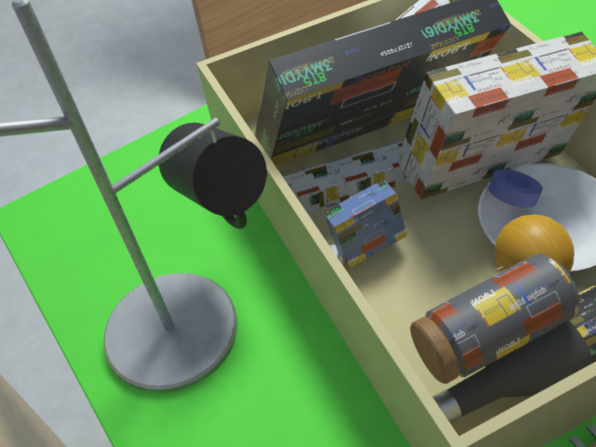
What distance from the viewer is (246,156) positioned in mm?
672

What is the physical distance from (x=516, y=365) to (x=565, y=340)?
52 mm

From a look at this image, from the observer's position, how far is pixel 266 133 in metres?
0.862

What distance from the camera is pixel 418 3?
94.0cm

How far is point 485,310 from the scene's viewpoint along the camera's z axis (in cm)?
60.9

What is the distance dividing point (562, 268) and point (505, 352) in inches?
3.70

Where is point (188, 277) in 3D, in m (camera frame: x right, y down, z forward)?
(-0.130, 0.064, 0.819)

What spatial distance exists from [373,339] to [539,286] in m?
0.159

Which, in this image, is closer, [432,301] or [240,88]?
[432,301]

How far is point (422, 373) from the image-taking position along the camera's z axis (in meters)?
0.721

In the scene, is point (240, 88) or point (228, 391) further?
point (240, 88)

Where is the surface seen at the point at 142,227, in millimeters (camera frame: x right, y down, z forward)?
(-202, 5, 896)

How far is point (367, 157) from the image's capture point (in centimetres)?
88.3

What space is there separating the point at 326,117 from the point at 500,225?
0.248m

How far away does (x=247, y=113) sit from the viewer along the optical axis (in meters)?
0.998

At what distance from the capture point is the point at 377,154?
0.884 metres

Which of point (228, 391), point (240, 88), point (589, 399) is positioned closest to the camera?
point (589, 399)
